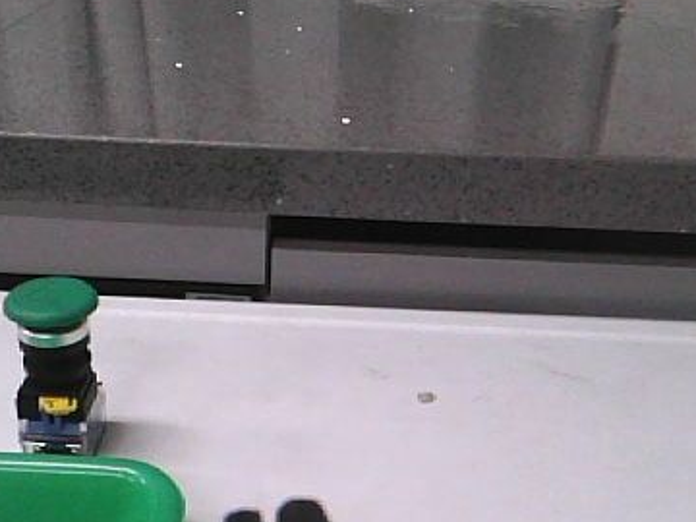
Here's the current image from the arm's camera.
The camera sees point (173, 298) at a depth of 55.9 cm.
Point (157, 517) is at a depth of 34.5 cm.
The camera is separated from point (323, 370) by 49.0 cm.
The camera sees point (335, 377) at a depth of 48.3 cm.
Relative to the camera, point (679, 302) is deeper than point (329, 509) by 17.2 cm.
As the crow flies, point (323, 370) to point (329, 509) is 10.9 cm.
